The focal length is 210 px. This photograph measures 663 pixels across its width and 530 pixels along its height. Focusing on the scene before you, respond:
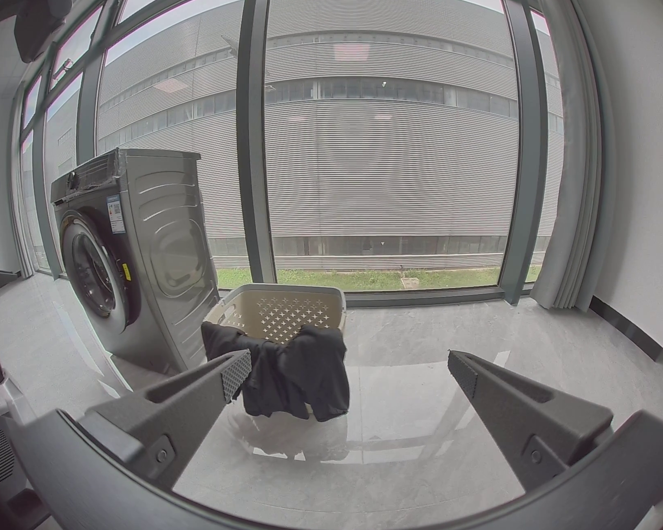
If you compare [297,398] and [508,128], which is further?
[508,128]

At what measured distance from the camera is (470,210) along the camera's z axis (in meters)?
0.989

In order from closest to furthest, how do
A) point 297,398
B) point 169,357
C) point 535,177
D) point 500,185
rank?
point 297,398 < point 169,357 < point 535,177 < point 500,185

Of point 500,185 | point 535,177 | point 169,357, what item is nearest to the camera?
point 169,357

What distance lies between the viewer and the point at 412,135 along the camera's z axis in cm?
86.3

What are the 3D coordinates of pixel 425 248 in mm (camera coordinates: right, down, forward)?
(517, -84, 1093)

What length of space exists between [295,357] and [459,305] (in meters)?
1.047

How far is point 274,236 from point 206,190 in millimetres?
464

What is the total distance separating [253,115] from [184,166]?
1.284 feet

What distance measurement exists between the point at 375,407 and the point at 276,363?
1.279ft

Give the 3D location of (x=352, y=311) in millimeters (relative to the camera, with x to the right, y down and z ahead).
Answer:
(111, 252, 1144)

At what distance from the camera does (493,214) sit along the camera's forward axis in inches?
38.79

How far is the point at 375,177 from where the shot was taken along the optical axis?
3.159 feet

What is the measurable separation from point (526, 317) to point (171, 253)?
168.2cm

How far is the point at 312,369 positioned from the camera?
442mm

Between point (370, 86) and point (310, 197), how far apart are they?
0.623 m

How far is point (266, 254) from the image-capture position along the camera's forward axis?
3.498 feet

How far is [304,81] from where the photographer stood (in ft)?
2.572

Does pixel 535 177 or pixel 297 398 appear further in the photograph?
pixel 535 177

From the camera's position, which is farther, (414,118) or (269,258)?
(269,258)

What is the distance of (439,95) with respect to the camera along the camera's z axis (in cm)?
76.5

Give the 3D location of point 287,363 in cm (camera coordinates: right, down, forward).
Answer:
(-9.7, 21.7, 44.2)

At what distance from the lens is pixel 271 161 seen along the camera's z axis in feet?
3.143
